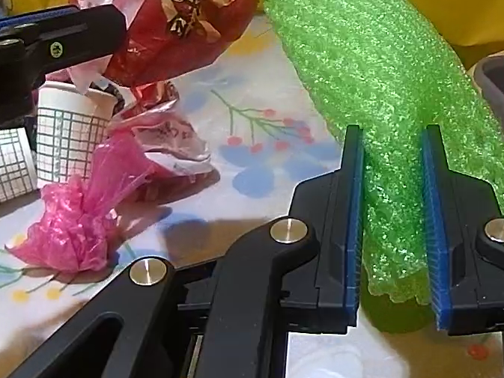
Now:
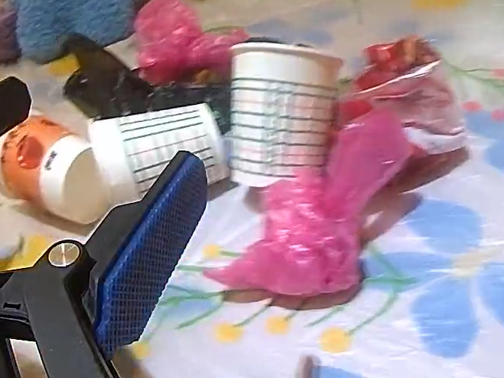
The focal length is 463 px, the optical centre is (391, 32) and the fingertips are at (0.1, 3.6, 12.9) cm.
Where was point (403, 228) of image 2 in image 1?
[152, 231]
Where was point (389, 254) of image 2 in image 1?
[136, 249]
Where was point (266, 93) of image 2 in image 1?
[53, 119]
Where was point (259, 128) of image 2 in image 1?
[50, 146]
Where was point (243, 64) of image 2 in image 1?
[41, 96]
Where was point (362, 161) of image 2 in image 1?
[110, 174]
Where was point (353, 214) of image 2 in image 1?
[104, 213]
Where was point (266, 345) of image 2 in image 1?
[41, 306]
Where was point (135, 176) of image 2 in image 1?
out of view
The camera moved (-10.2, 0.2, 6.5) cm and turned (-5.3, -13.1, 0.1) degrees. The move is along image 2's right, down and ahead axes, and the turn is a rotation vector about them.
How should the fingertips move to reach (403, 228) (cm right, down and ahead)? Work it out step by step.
Match in image 1: (152, 231)
Lens distortion: too large to triangulate
Estimated depth ≈ 23.5 cm
Right of the camera ≈ 0.7 cm
Down from the camera ≈ 10.6 cm
Offset = (right, down, depth) − fingertips = (0.7, 10.6, 23.5) − (0.1, 3.6, 12.9) = (0.6, 7.0, 10.6) cm
Between the fingers? no
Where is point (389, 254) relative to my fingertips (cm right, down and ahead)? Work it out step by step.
Match in image 1: (136, 249)
Lens distortion: too large to triangulate
Estimated depth ≈ 21.8 cm
Right of the camera ≈ -0.1 cm
Down from the camera ≈ 11.4 cm
Offset = (right, down, depth) − fingertips = (-0.1, 11.4, 21.8) − (0.1, 3.6, 12.9) = (-0.2, 7.8, 8.9) cm
Between the fingers? no
